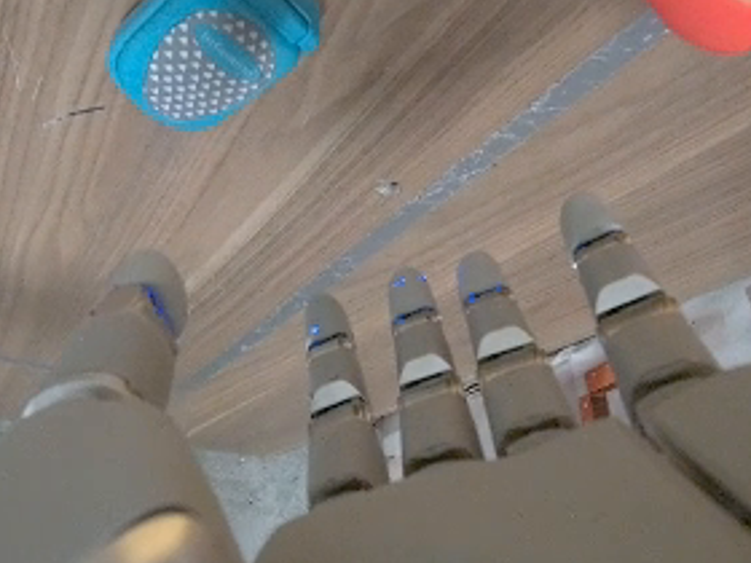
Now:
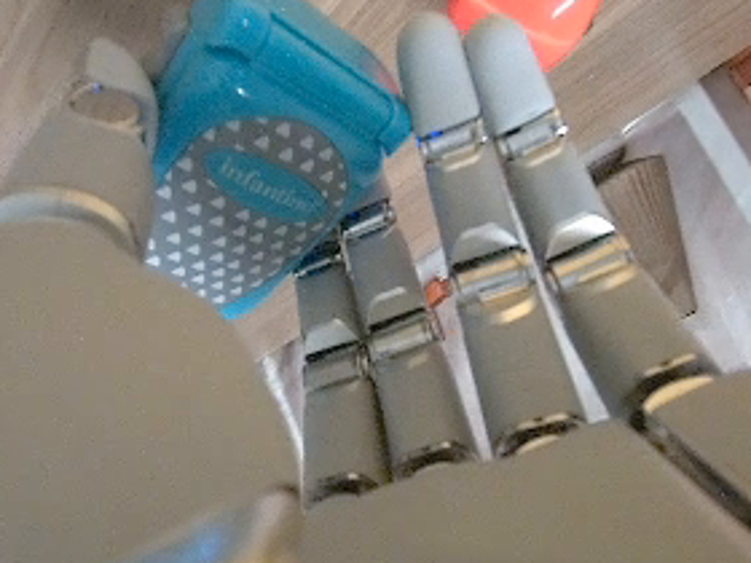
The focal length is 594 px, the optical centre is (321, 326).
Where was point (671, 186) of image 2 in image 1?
out of view
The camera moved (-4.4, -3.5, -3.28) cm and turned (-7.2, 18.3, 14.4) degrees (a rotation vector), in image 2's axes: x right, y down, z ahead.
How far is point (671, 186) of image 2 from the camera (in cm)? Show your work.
Same point in image 1: out of view, so can't triangulate
Depth: about 42.9 cm
